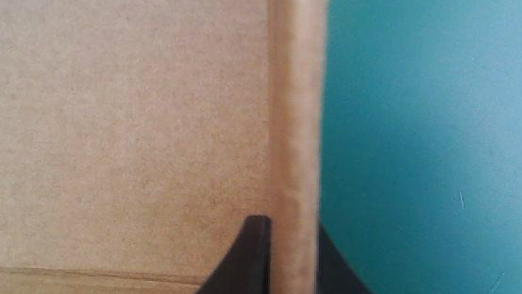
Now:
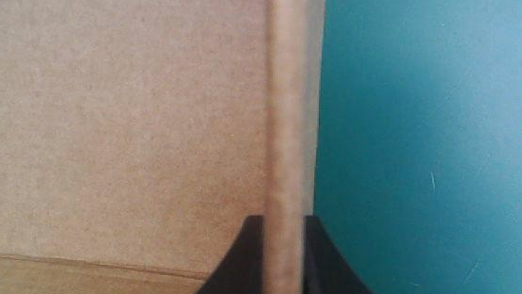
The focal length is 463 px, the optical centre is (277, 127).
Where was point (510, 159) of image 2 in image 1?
out of view
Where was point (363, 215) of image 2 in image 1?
[393, 228]
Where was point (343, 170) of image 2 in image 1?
[376, 185]
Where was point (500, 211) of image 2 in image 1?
out of view
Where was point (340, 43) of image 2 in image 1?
[378, 70]
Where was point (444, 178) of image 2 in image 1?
[471, 197]
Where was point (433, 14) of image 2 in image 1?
[464, 47]
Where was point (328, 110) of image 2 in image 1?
[364, 130]
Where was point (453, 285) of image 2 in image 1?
out of view
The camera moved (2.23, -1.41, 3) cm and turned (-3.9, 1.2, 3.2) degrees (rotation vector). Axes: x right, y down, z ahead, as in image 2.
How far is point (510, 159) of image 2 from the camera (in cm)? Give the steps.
Match in image 1: out of view, so can't triangulate
Estimated depth ≈ 28.0 cm
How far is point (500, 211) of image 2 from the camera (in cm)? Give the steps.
Match in image 1: out of view, so can't triangulate
Estimated depth ≈ 27.9 cm
